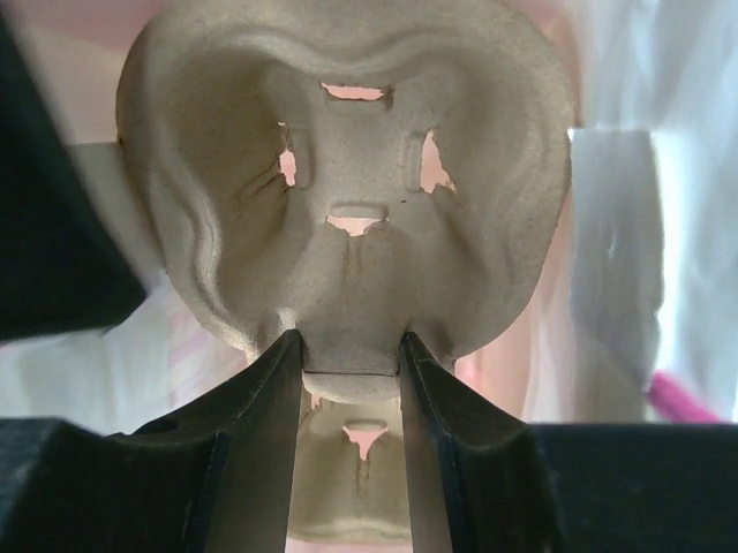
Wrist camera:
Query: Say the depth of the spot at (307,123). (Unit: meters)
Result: 0.13 meters
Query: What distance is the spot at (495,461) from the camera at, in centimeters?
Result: 4 centimeters
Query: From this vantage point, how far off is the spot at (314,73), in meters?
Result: 0.10 meters
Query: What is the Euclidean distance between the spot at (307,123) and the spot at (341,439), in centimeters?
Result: 14 centimeters
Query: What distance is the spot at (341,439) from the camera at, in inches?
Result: 8 inches
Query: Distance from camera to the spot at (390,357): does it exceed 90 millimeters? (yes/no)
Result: yes
